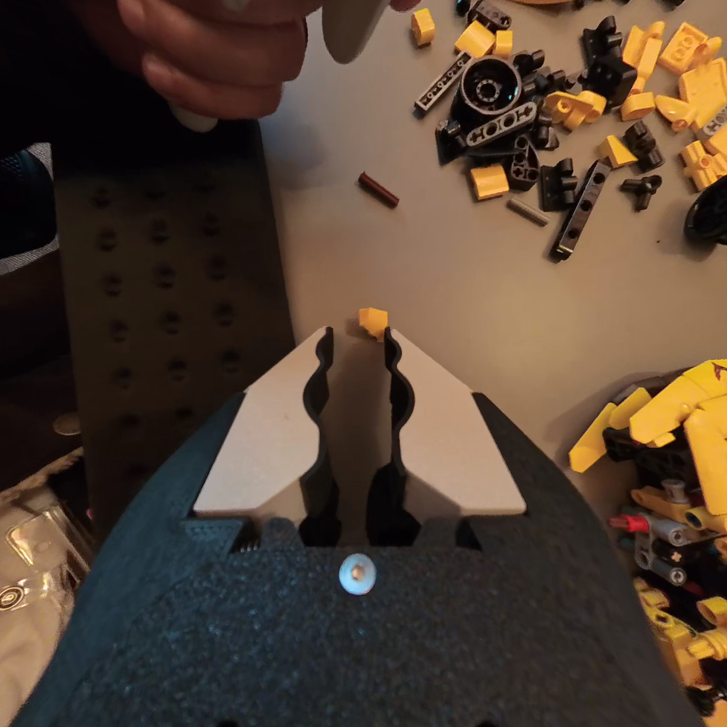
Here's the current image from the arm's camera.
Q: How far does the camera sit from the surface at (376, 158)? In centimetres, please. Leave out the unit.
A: 16.4
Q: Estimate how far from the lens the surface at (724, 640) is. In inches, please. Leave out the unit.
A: 4.4
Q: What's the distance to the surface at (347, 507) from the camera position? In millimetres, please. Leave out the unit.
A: 154
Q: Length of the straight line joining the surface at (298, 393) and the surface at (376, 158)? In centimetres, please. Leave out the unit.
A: 14.2
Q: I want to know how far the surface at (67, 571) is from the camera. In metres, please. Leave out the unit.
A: 0.156
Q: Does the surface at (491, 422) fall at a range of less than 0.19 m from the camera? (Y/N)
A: Y
